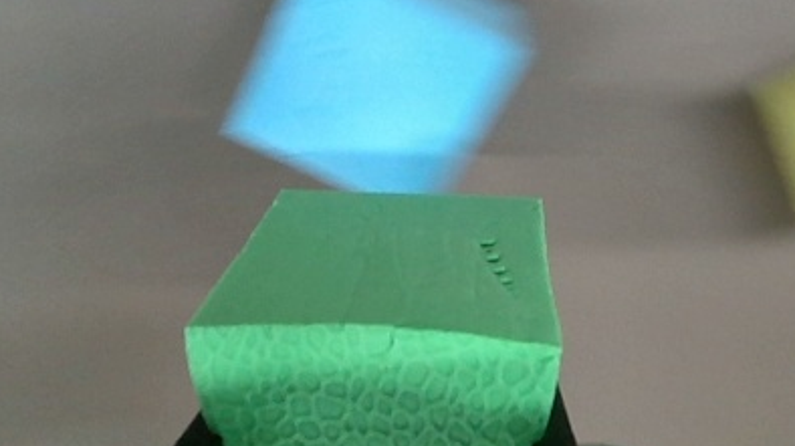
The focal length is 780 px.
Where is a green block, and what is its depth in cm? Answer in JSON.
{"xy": [374, 348], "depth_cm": 12.2}
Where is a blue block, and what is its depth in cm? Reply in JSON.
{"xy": [386, 65], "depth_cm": 21.7}
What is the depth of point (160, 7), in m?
0.270
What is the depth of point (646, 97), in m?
0.271
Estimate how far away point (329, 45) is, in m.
0.215
